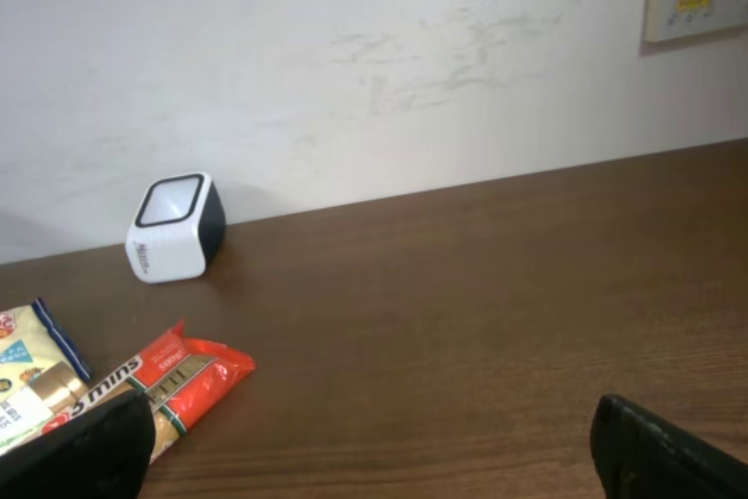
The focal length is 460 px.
The approach-axis offset between the TCP and the packet at (183, 371) is 7.5 inches.
In the left-right direction, the packet at (183, 371) is displaced from the claw by 5.4 inches to the left.
